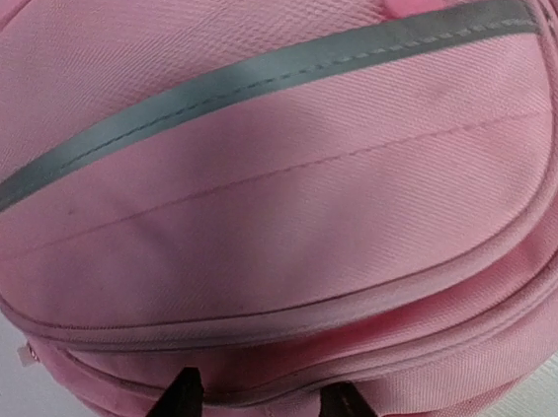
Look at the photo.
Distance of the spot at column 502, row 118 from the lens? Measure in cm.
around 7.9 centimetres

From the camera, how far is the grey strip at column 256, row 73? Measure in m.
around 0.087 metres

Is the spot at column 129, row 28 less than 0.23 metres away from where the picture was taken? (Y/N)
Y

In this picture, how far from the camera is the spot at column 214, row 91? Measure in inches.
around 3.6 inches

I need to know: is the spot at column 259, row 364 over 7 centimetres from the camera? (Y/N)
Y

